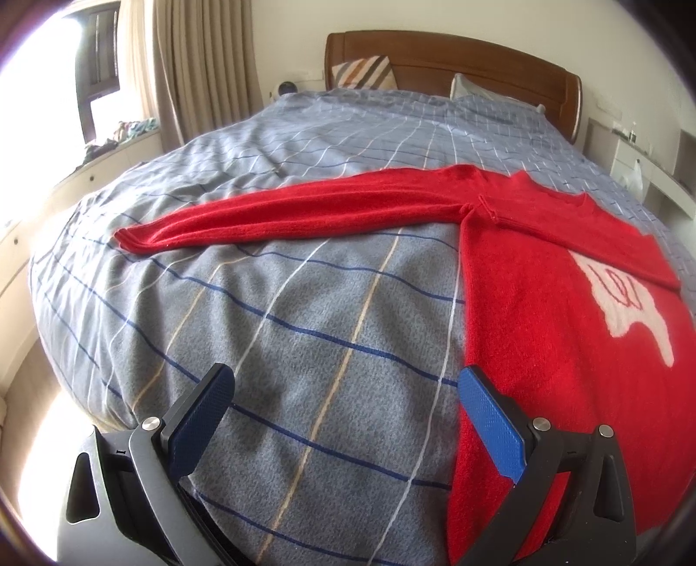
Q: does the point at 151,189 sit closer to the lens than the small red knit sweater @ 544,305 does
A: No.
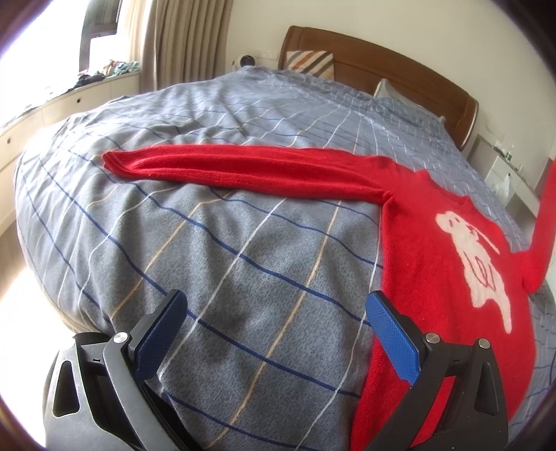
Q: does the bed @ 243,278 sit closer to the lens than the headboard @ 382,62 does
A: Yes.
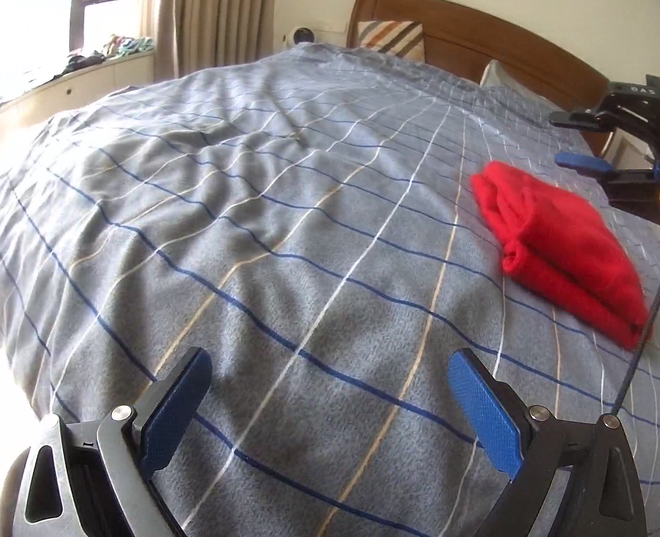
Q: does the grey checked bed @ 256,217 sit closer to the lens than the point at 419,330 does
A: No.
